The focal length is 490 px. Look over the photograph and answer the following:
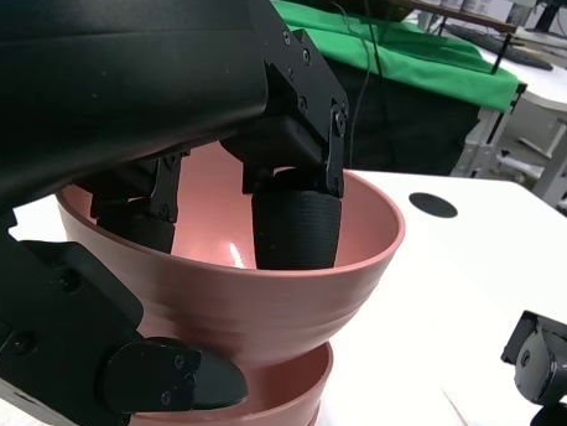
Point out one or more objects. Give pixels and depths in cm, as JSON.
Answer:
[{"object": "green cloth", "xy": [419, 48], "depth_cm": 97.2}, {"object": "white table", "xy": [468, 266], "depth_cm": 47.5}]

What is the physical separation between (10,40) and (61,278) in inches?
1.67

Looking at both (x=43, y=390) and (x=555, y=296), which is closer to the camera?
(x=43, y=390)

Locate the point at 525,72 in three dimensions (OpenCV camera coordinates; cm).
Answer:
(63.4, -36.7, 130.9)

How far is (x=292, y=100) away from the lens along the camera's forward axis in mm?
116

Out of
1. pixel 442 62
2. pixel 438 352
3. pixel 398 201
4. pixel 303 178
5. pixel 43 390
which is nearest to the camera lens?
pixel 43 390

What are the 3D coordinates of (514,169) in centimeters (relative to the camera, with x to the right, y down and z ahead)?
(136.2, -25.8, 292.3)

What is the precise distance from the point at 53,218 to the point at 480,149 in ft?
2.878

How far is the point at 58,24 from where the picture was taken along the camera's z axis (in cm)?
6.2

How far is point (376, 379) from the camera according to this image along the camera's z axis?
1.048ft

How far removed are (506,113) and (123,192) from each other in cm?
101.5

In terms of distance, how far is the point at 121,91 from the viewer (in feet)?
0.227

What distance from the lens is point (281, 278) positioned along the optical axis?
0.386ft

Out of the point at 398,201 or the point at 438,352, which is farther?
the point at 398,201

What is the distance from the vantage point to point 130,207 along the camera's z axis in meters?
0.145

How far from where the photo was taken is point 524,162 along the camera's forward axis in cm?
304.2

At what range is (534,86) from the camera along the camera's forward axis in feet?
3.778
